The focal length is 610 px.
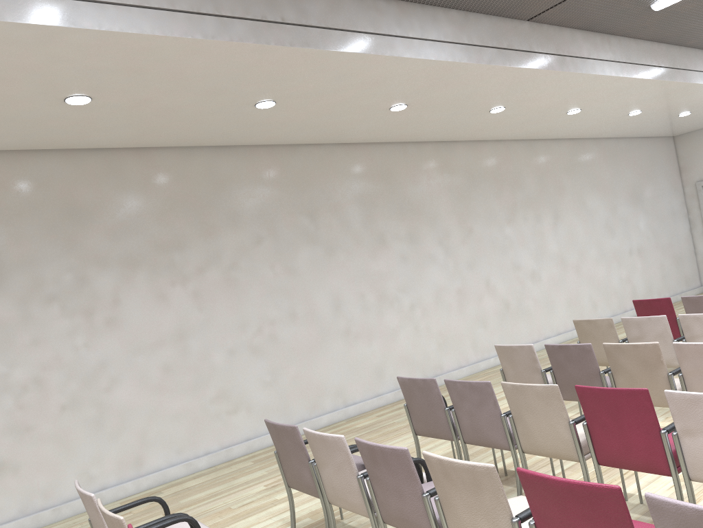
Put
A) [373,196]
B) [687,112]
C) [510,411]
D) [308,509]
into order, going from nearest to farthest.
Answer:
[510,411]
[308,509]
[373,196]
[687,112]

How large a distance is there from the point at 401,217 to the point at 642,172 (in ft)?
22.2

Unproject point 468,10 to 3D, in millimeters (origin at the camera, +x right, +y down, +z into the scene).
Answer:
(1094, -2370, 5692)

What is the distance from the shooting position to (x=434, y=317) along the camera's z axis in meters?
8.75

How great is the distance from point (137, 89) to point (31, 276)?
2263 millimetres

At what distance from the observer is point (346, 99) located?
6.09 metres

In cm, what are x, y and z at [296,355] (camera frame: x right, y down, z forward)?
(-67, 109, 737)

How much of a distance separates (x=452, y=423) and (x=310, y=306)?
3.28 metres

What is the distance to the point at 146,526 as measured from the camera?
3258 mm

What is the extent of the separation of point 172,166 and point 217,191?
57 centimetres

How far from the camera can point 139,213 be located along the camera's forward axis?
6.46 m

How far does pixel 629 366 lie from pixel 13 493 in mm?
5414

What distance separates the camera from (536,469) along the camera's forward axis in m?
4.81

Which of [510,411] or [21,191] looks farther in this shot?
[21,191]

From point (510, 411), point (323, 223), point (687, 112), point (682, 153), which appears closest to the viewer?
point (510, 411)

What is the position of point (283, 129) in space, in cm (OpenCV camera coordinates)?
(-77, -151, 683)

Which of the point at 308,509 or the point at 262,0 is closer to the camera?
the point at 262,0

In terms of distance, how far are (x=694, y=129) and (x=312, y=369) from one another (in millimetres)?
10398

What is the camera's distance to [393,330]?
8.29 m

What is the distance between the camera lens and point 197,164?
6.91 m

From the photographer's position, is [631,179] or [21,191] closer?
[21,191]

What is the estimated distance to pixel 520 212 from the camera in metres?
10.1

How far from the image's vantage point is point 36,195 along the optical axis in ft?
19.4
